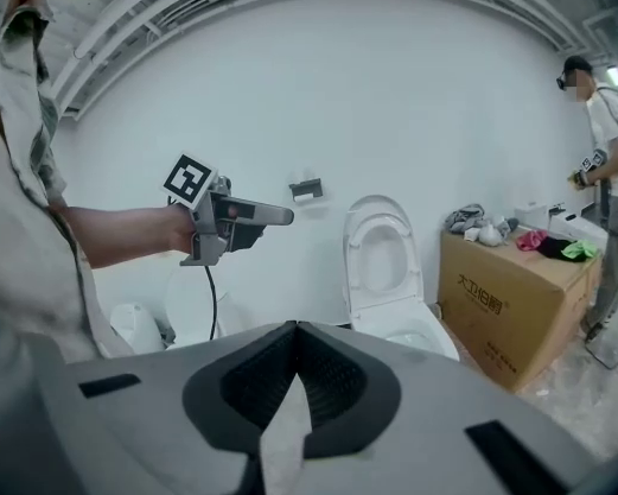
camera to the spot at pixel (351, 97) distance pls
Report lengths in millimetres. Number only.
845
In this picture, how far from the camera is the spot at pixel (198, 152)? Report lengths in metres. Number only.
0.947
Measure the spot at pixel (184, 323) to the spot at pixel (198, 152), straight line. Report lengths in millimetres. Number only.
1090
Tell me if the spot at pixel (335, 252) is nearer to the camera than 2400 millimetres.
Yes
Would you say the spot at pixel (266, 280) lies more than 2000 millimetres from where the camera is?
No
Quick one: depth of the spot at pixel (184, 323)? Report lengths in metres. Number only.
0.911
